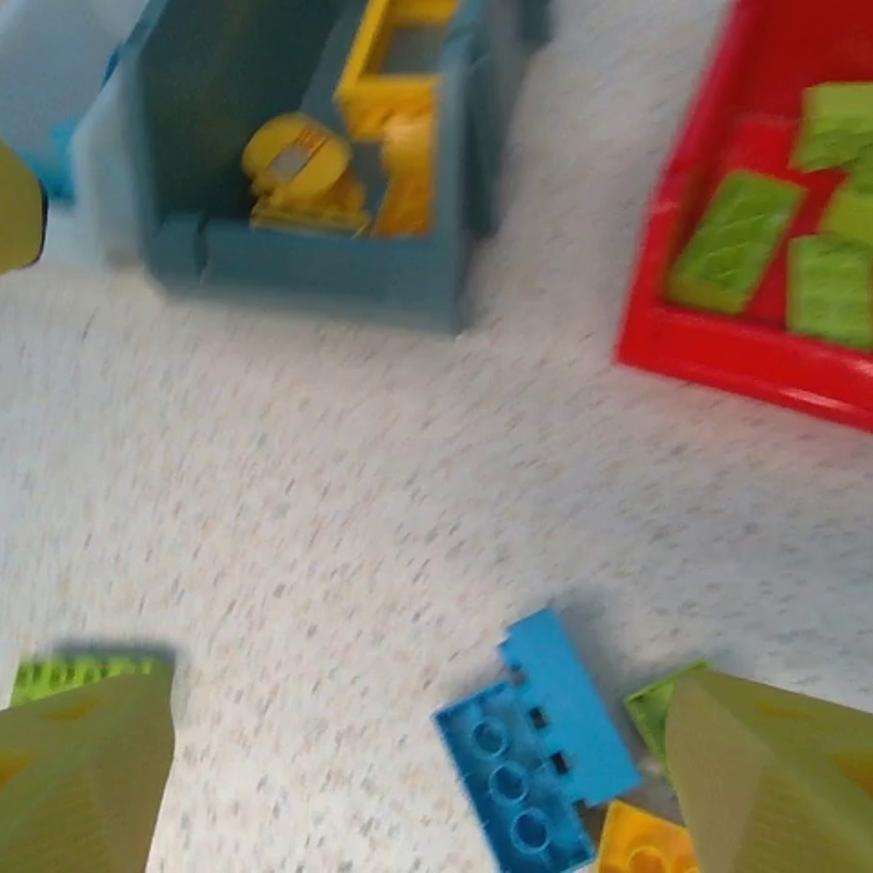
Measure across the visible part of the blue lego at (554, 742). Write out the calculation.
True size ≈ 5.8 cm
Opposite edges: (462, 783), (610, 718)
Size in pixels = √((610 − 462)² + (783 − 718)²) = 162 px
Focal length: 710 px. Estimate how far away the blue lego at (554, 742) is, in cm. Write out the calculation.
Distance = focal length × true size / size in pixels = 710 × 5.8 / 162 = 25.4 cm
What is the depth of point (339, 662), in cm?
29.5
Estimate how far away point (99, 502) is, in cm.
35.0
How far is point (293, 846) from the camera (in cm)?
27.0
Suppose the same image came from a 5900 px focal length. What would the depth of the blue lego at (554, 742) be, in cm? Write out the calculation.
Distance = focal length × true size / size in pixels = 5900 × 5.8 / 162 = 211.2 cm
